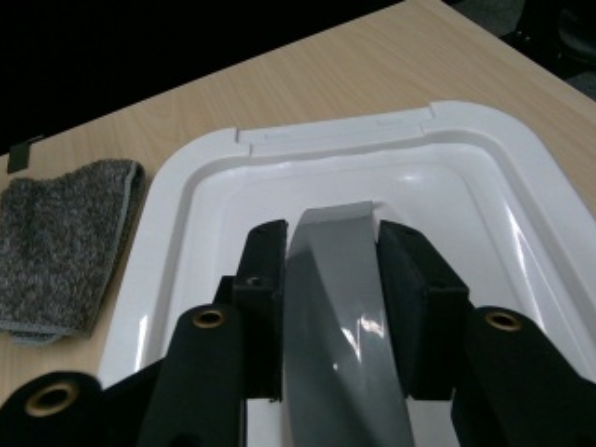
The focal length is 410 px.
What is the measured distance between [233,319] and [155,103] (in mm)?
440

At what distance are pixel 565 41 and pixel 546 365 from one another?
1.730 meters

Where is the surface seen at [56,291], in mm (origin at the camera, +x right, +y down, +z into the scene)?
(-169, 48, 279)

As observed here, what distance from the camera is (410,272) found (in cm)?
7.8

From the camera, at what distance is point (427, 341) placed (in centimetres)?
7.3

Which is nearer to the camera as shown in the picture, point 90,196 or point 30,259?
point 30,259

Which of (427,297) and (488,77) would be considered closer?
(427,297)

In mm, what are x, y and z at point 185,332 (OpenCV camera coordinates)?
(-18, 17, 64)

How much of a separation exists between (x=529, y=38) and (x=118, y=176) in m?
1.497

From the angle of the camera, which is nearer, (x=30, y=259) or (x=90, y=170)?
(x=30, y=259)

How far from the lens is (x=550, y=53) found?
140.8cm

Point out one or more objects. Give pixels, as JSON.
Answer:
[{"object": "grey handle", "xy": [345, 308]}]

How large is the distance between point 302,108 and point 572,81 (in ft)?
4.653

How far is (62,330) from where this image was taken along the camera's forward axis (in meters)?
0.274

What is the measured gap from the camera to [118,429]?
0.061 m

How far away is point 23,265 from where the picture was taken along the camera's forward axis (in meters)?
0.285

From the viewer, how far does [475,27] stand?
1.474 feet

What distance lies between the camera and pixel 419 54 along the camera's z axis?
0.434 meters
